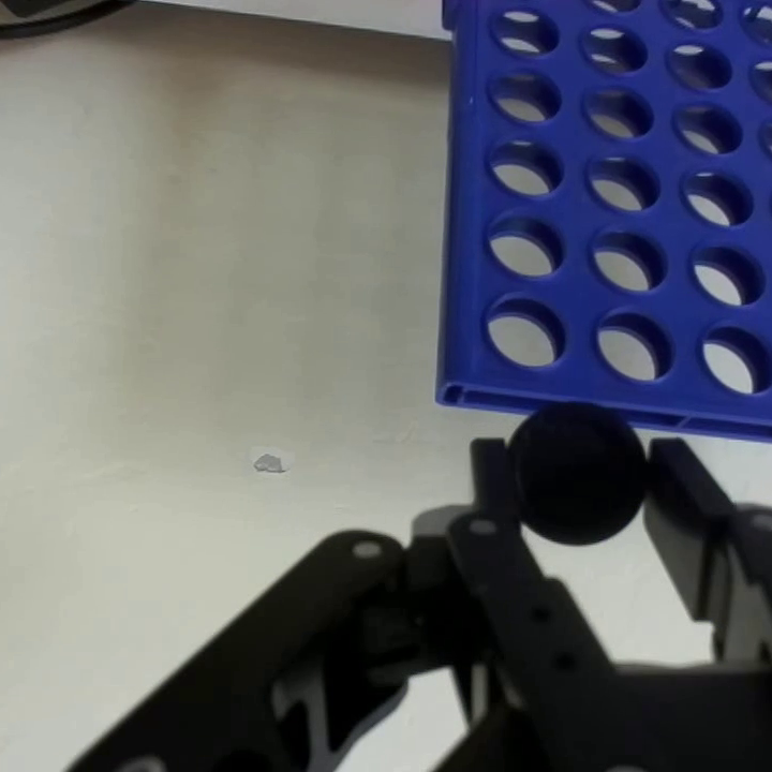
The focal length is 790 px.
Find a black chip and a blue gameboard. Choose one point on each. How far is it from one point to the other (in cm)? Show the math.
Black chip: at (577, 479), depth: about 17.4 cm
Blue gameboard: at (762, 205), depth: about 25.3 cm
Offset in the image plane: about 10.8 cm
Depth offset = 25.3 - 17.4 = 7.9 cm
Distance = sqrt(offset in the image plane^2 + depth offset^2) = sqrt(10.8^2 + 7.9^2) = 13.4 cm
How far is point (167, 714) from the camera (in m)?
0.09
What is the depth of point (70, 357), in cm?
36.3
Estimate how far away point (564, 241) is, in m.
0.23
